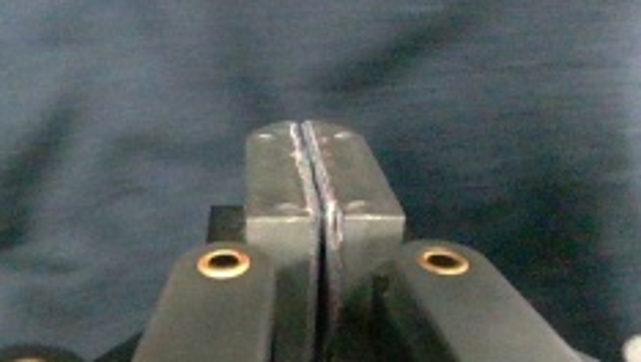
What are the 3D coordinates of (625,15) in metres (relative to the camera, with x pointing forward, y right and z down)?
(0.179, 0.086, -0.047)

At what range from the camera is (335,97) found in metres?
0.180

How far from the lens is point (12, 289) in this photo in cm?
17.9

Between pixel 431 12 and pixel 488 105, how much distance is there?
0.031 meters

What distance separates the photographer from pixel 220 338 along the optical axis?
0.221 feet

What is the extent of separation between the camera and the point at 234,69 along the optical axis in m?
0.182

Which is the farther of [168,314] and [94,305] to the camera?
[94,305]

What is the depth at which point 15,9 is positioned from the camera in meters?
0.169

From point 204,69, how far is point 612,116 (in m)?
0.119

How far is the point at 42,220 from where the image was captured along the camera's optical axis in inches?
6.96

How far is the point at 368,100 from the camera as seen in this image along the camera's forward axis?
7.07 inches

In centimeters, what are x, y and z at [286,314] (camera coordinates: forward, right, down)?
(9.5, -0.6, 2.2)

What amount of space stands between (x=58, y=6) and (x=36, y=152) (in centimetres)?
4.3

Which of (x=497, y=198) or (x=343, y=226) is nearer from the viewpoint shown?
(x=343, y=226)

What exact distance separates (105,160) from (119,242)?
26 millimetres

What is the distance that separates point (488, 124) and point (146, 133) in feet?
0.331

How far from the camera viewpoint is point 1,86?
0.170 metres

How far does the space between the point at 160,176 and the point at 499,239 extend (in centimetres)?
10.4

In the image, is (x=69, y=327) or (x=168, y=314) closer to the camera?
(x=168, y=314)

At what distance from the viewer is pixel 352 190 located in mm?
97

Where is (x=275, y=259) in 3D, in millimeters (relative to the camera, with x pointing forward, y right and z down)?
(92, -7, 12)
